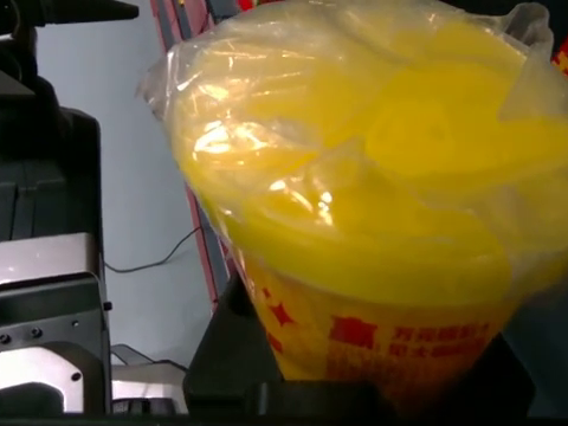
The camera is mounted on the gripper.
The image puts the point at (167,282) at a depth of 1.187 m.
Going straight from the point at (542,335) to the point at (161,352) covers 1.021 m.
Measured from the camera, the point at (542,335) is 0.261 m away.
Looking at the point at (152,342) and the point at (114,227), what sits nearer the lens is the point at (152,342).
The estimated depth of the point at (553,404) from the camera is 0.236 m.
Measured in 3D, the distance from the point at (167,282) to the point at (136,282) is 0.093 m.
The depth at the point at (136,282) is 1.192 m.
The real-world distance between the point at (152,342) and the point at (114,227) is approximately 0.399 m.
